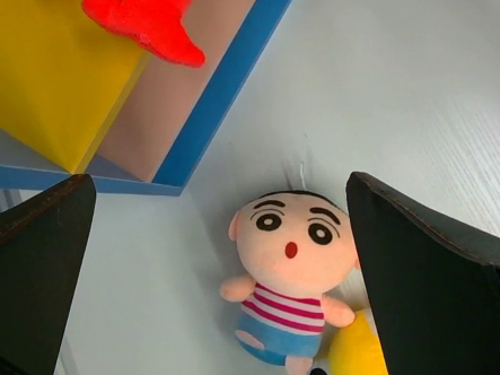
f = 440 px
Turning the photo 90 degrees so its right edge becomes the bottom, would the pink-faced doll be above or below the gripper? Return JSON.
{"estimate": "below"}
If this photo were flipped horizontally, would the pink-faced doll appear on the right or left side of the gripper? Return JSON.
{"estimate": "left"}
